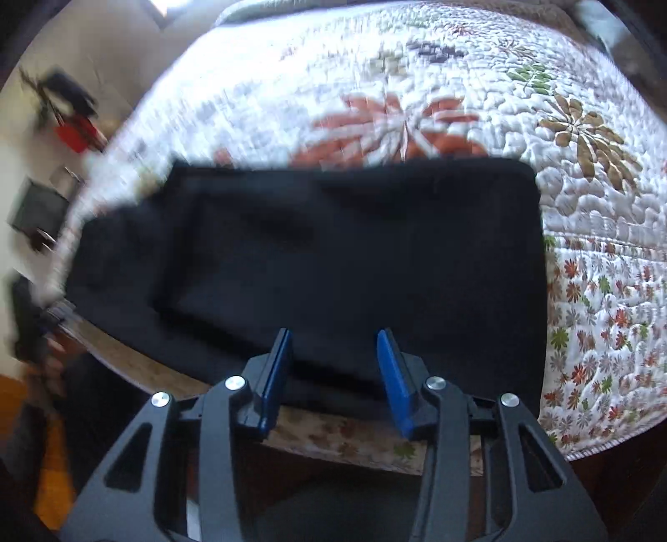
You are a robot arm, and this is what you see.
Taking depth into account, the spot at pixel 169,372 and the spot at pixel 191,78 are 810 mm apart.
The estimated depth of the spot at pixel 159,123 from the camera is 398 mm.
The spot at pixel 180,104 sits 397 mm from the camera.
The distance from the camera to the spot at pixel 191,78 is 510 mm.
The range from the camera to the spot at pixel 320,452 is 121 mm.
